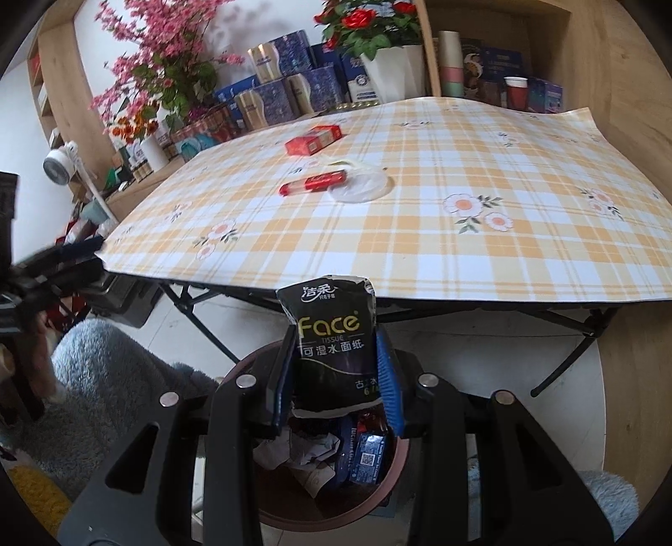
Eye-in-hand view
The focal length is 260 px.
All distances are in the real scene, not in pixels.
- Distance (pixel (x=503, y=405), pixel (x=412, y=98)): 68.0 centimetres
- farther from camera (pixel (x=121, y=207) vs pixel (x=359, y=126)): Pixel (x=121, y=207)
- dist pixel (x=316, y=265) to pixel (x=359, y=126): 38.2 centimetres
